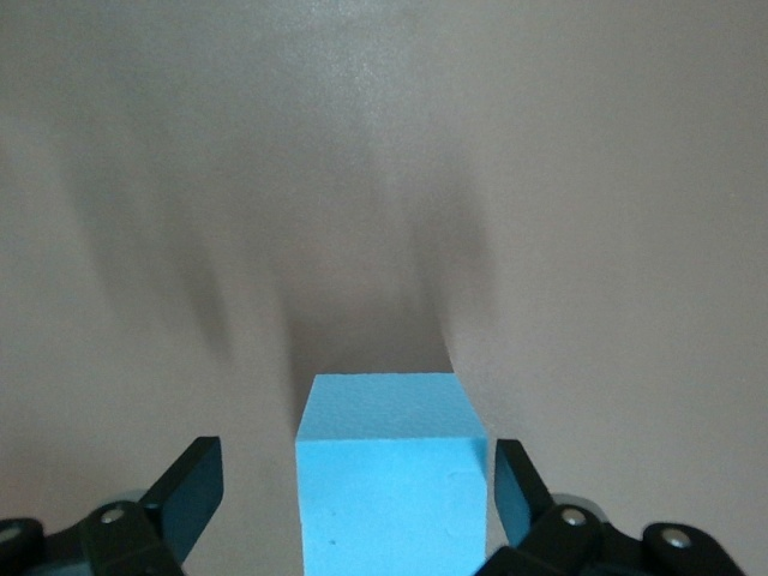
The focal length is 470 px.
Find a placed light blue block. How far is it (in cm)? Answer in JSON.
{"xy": [393, 444], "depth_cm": 14.3}
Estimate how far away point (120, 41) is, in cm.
17.5
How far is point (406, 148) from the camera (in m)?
0.186
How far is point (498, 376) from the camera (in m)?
0.203
